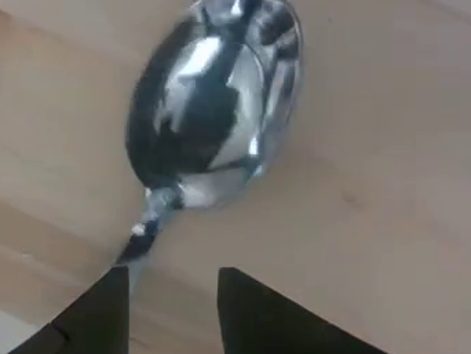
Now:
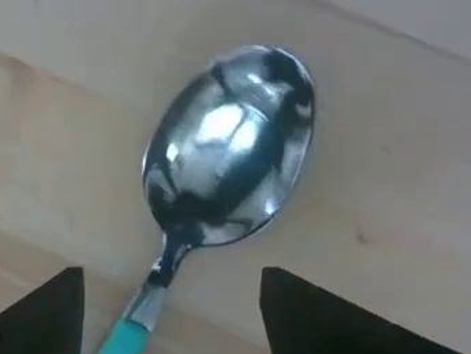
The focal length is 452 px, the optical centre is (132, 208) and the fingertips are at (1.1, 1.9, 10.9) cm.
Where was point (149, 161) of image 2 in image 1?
[132, 116]
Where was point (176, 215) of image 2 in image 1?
[159, 175]
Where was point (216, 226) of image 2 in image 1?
[200, 187]
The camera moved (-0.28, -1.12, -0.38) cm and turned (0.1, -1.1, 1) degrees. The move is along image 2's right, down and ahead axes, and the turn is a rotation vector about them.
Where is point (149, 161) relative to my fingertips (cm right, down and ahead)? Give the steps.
In image 1: (132, 116)
Lens distortion: small
Without the rotation = (132, 116) rotated by (-0.1, 1.1, -1) degrees = (139, 117)
Disparity in y = 117 - 161 = -44 px
Pixels from centre = 117 - 208 = -91 px
Depth = (focal length × move down - pixels from centre × move ahead) / disparity = (452 × (-1.12) - (-91) × (-0.38)) / (-44) = (-506.24 - 34.58) / (-44) = -540.82 / (-44) = 12.3 cm
Right of the camera = (x - centre x) × depth / focal length = (149 - 132) × 12.3 / 452 = 0.5 cm
Down from the camera = (y - centre y) × depth / focal length = (161 - 208) × 12.3 / 452 = -1.3 cm
From the fingertips = (right, down, depth) - fingertips = (0.5, -1.3, 12.3) - (1.1, 1.9, 10.9) = (-0.6, -3.2, 1.4) cm
Between the fingers? no
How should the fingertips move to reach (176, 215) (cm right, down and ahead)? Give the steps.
In image 1: (159, 175)
Lens distortion: small
Without the rotation = (159, 175) rotated by (-0.1, 1.1, -1) degrees = (167, 175)
Disparity in y = 175 - 215 = -40 px
Pixels from centre = 175 - 208 = -33 px
Depth = (focal length × move down - pixels from centre × move ahead) / disparity = (452 × (-1.12) - (-33) × (-0.38)) / (-40) = (-506.24 - 12.54) / (-40) = -518.78 / (-40) = 13.0 cm
Right of the camera = (x - centre x) × depth / focal length = (176 - 132) × 13.0 / 452 = 1.3 cm
Down from the camera = (y - centre y) × depth / focal length = (215 - 208) × 13.0 / 452 = 0.2 cm
From the fingertips = (right, down, depth) - fingertips = (1.3, 0.2, 13.0) - (1.1, 1.9, 10.9) = (0.2, -1.7, 2.1) cm
Between the fingers? no
